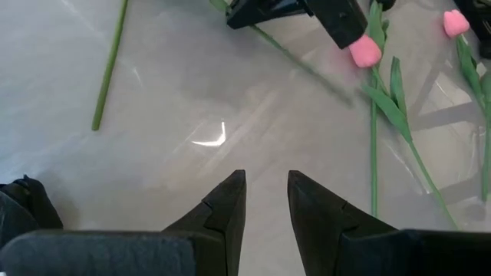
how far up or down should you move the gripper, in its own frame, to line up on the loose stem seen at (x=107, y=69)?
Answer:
42mm up
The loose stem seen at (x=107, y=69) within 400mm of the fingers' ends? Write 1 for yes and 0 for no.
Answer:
1
